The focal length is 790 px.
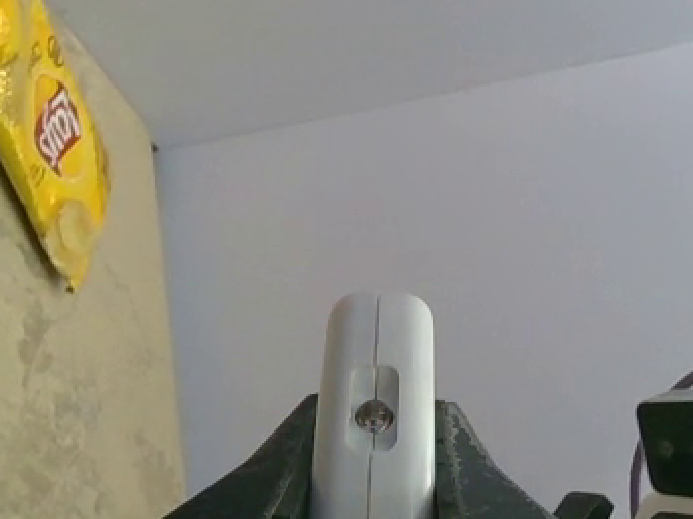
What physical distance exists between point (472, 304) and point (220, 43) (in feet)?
1.253

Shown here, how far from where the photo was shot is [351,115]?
0.976 metres

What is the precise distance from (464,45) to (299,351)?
15.29 inches

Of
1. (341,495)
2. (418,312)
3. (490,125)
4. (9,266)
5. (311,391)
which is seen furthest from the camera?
(490,125)

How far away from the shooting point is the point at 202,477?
2.765 ft

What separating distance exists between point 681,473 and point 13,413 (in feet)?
1.337

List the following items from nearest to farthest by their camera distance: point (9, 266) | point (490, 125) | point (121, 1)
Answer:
1. point (9, 266)
2. point (121, 1)
3. point (490, 125)

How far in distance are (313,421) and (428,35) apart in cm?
77.7

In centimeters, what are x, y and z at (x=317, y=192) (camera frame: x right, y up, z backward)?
(-3.3, 7.9, -94.5)

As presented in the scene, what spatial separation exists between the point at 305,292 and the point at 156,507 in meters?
0.291

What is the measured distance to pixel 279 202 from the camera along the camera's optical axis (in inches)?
37.28

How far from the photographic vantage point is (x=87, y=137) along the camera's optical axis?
2.215 feet

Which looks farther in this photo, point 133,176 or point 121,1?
point 133,176

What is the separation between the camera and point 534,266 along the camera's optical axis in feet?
2.870

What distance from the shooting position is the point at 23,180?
0.563 m

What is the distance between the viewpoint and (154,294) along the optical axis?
83.6 centimetres

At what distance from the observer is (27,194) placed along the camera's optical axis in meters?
0.568

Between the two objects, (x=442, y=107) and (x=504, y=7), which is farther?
(x=442, y=107)

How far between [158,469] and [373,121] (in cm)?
47.6

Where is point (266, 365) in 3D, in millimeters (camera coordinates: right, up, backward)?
(-86, -117, -878)

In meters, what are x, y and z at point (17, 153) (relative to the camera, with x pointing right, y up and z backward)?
(-0.220, 0.070, -0.552)

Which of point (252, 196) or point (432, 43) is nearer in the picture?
point (432, 43)

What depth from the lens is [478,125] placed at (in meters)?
0.948
